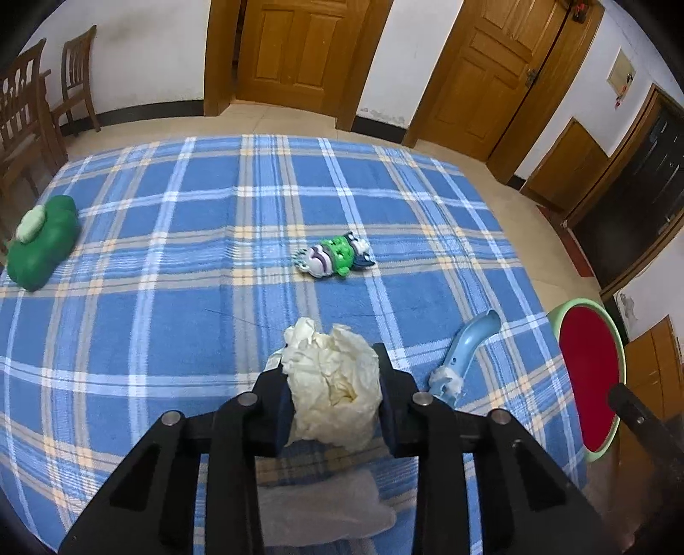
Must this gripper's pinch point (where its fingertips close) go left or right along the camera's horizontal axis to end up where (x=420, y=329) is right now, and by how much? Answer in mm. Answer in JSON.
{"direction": "right", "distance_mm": 54}

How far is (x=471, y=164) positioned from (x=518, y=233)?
2.430ft

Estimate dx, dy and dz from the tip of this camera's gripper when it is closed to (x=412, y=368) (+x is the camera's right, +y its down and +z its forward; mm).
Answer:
(45, 17, 19)

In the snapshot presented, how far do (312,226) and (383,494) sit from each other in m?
0.183

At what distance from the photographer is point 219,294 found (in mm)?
147

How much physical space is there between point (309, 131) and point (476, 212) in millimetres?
1435

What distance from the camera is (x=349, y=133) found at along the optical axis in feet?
4.869

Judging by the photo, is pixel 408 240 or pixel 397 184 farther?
pixel 397 184

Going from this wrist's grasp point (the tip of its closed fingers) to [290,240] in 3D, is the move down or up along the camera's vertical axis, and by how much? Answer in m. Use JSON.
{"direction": "up", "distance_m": 0.064}

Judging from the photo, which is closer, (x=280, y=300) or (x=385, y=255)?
(x=280, y=300)

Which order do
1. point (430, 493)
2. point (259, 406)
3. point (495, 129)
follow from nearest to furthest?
point (430, 493) → point (259, 406) → point (495, 129)

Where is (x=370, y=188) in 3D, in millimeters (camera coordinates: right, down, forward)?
(30, -90, 238)

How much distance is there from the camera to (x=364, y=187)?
9.30 inches

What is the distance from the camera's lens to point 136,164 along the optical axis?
0.194 metres

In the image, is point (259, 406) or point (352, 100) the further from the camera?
point (352, 100)

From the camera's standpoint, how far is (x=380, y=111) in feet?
4.539

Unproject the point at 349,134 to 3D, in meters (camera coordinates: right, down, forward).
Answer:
(0.067, -0.939, 1.475)

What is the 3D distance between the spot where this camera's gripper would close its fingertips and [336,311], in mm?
33

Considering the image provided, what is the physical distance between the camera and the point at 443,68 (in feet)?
3.550

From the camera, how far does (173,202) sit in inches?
6.99

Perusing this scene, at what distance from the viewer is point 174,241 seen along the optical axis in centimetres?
15.9

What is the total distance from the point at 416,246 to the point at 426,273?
2.6cm

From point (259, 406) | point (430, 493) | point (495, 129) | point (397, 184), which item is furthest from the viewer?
point (495, 129)

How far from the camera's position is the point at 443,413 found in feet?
0.224

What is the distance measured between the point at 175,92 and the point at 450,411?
6.573ft

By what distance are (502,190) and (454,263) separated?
2.002m

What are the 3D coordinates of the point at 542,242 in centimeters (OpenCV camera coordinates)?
(144.6, -28.4, 144.4)
